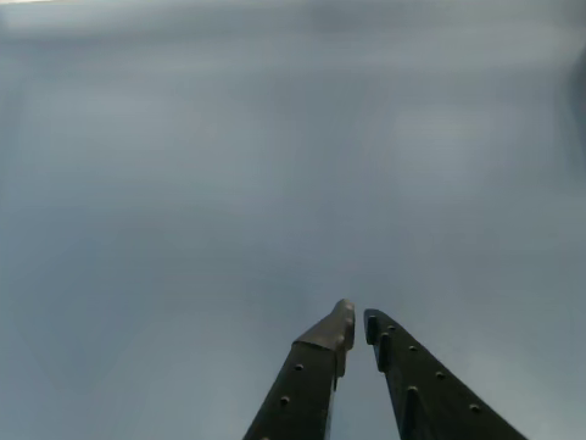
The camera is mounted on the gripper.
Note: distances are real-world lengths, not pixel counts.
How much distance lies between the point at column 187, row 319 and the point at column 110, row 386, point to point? 57 millimetres
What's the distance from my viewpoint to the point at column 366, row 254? 185 millimetres
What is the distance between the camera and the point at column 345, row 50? 217 millimetres
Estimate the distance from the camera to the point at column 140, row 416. 176 millimetres
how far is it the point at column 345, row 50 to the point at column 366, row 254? 148 millimetres
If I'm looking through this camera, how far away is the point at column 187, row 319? 185 millimetres
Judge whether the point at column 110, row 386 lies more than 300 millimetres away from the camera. no
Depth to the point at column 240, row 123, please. 211 millimetres
